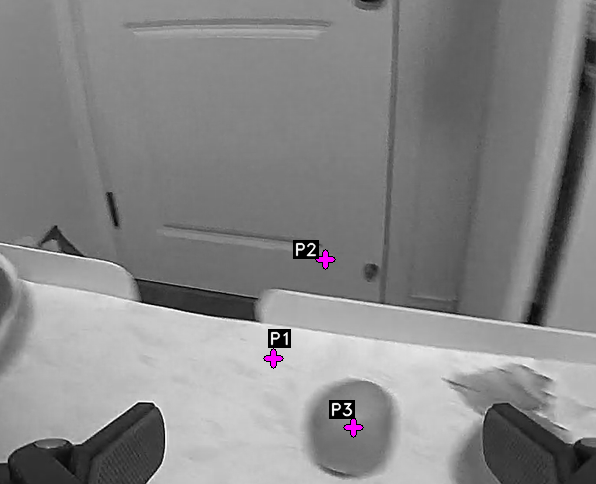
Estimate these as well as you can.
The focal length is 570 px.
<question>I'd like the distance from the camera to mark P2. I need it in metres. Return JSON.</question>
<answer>{"result_m": 1.50}</answer>
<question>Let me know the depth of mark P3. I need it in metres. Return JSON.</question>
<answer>{"result_m": 0.30}</answer>
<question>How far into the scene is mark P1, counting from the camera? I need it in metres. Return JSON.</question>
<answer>{"result_m": 0.40}</answer>
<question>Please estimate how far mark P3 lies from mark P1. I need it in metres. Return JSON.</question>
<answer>{"result_m": 0.11}</answer>
